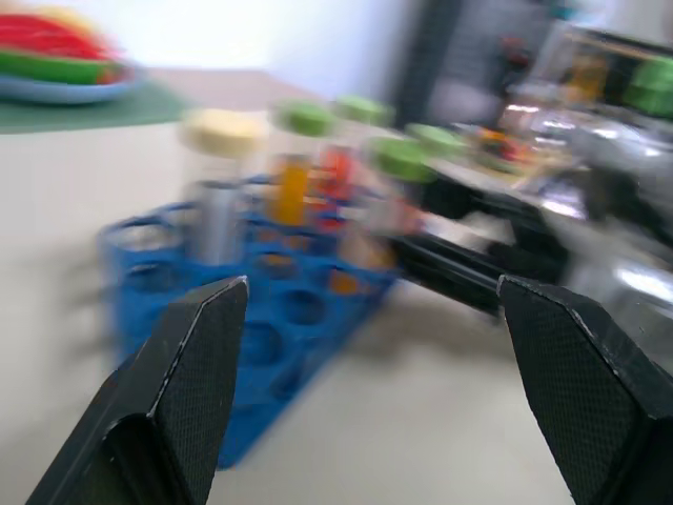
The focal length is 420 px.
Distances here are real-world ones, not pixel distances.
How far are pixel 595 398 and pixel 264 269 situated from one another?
19.5 cm

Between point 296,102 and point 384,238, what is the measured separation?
10.8 cm

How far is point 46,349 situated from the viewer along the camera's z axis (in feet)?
0.677

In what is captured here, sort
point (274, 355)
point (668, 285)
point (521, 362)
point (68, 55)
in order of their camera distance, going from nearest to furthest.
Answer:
point (521, 362) → point (274, 355) → point (668, 285) → point (68, 55)

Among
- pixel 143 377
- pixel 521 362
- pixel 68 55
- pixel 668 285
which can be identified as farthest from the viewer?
pixel 68 55

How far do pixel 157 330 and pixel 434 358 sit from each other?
0.230m

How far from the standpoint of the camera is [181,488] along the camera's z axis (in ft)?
0.209

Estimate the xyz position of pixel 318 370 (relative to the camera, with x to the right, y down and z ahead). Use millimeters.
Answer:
(-11, 67, 240)

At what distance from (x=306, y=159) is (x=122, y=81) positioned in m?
0.360

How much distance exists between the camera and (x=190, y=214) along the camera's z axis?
21.7 centimetres

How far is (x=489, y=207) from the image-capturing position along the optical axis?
268mm

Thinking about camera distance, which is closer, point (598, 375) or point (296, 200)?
point (598, 375)

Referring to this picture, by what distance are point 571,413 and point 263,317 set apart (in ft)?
0.502

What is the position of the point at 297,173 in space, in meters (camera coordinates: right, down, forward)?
(-0.026, -0.053, 0.270)

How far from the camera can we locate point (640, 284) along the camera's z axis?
23.4 cm

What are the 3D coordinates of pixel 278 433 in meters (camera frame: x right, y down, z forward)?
(-0.029, 0.087, 0.200)

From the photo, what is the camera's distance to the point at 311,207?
0.309 metres

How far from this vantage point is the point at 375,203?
248 mm

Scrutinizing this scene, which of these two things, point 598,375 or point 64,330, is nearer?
point 598,375

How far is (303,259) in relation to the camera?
0.256 m

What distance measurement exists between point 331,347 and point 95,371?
125mm

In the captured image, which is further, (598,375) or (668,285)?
(668,285)

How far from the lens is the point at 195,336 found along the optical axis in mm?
71
